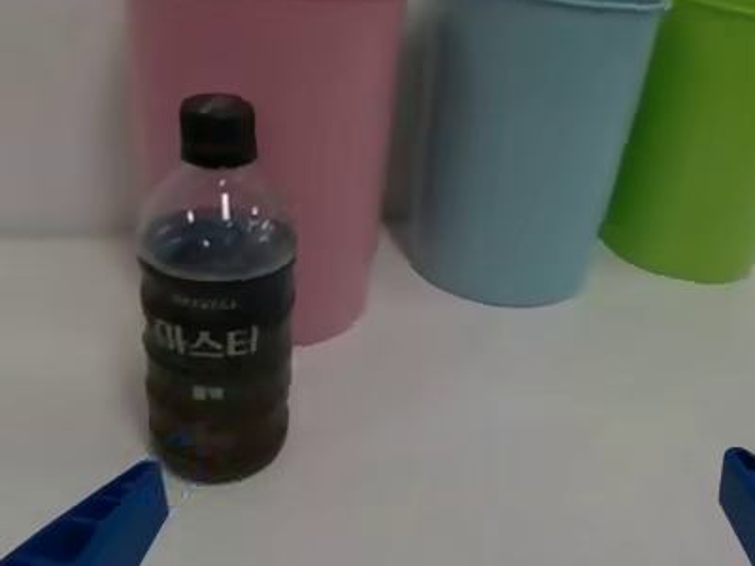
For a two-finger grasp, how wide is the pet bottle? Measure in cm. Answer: 6.6 cm
